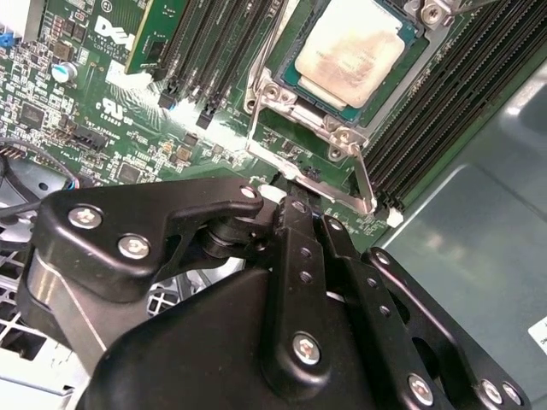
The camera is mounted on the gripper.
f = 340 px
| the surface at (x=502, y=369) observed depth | 9 cm |
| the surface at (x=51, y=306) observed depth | 7 cm |
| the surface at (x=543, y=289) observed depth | 13 cm |
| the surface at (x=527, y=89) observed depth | 18 cm |
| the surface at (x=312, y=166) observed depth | 20 cm |
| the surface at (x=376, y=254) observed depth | 12 cm |
